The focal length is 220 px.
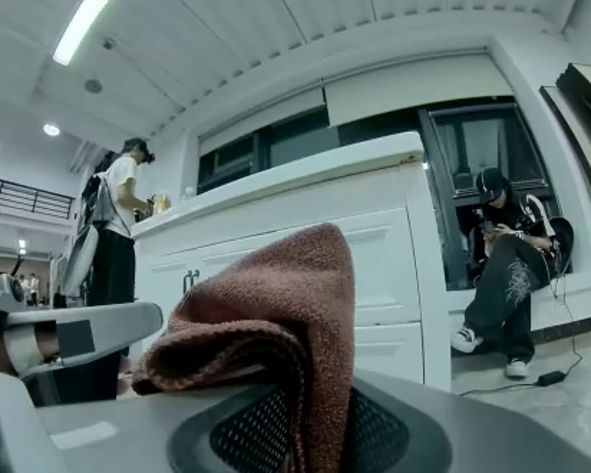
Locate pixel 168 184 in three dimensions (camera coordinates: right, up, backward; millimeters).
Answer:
(-1686, 713, -2714)

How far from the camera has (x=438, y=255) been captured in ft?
1.151

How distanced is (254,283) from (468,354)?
4.829 feet

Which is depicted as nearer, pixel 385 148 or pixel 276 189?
pixel 385 148

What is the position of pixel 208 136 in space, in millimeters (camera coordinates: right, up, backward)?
(-1218, 1393, -2872)

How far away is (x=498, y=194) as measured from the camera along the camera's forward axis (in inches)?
37.91

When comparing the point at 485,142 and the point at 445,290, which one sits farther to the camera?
the point at 485,142

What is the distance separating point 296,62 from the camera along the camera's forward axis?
79.75 inches

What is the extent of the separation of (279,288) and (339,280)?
25mm

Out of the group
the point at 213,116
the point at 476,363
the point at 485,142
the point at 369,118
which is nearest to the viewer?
the point at 476,363

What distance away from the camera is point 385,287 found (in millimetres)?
387

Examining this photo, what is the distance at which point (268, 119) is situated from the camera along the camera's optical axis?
2.380 meters

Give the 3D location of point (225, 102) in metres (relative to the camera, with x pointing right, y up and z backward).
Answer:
(-0.866, 1.633, -2.439)

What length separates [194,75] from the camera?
2268mm

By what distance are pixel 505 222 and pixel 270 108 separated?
254.5cm

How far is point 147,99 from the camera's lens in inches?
97.41

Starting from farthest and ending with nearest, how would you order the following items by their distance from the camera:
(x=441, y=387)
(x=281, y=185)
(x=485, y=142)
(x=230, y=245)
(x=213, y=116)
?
(x=213, y=116), (x=485, y=142), (x=230, y=245), (x=281, y=185), (x=441, y=387)

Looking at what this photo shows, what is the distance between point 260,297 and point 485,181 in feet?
5.001

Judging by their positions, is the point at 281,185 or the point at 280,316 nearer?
the point at 280,316

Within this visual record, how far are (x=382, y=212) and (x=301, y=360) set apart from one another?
39.0 centimetres

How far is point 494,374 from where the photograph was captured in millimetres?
628

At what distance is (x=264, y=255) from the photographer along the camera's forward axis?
0.309 ft

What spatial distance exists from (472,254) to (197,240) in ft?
5.809
